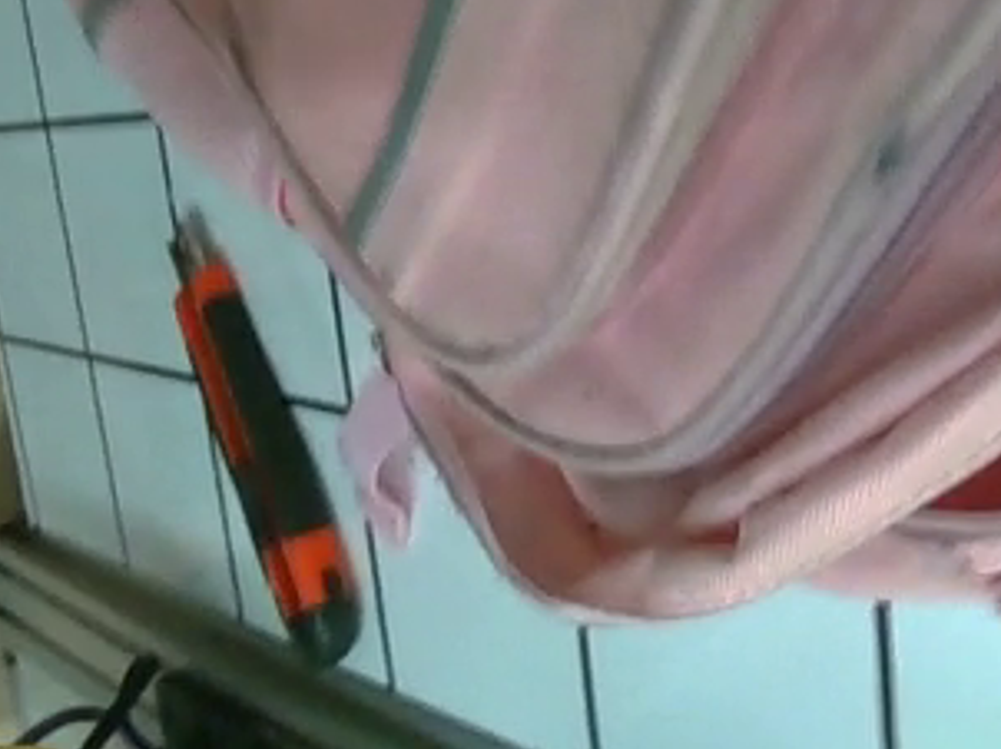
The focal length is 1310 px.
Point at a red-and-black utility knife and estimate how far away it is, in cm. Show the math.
Position in the image: (273, 462)
Opposite edges: (177, 217), (342, 658)
Apparent size = √((342 - 177)² + (658 - 217)²) = 471 px
Physical size ≈ 17.1 cm
Depth = focal length × physical size / apparent size = 1310 × 17.1 / 471 = 47.6 cm
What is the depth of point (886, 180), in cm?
16.6
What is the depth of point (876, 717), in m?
0.298
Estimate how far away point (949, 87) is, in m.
0.156
